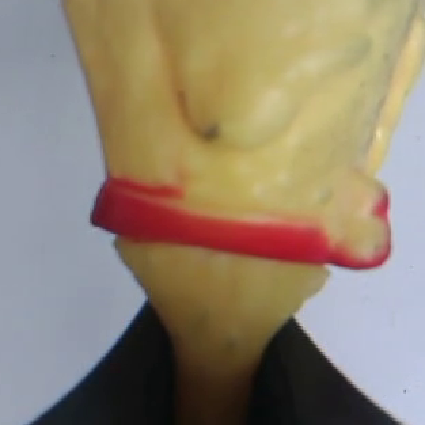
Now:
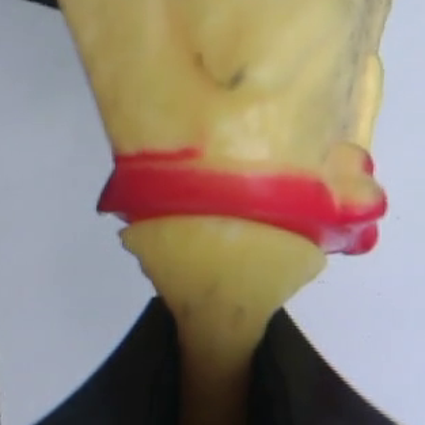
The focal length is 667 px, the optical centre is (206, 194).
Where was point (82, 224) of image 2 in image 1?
[10, 199]
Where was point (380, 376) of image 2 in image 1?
hidden
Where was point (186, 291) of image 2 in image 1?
moved
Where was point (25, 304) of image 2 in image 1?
out of view
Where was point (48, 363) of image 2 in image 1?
out of view
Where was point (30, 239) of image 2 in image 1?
out of view
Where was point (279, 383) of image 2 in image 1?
on the gripper
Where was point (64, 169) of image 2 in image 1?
out of view
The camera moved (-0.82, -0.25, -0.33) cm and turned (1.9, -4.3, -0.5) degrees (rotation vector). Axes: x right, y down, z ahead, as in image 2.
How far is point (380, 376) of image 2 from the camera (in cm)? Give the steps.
Match in image 1: hidden, so can't triangulate
Estimated depth ≈ 29.7 cm
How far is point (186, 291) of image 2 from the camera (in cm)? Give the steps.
Match in image 1: it moved, so can't triangulate
Estimated depth ≈ 9.6 cm
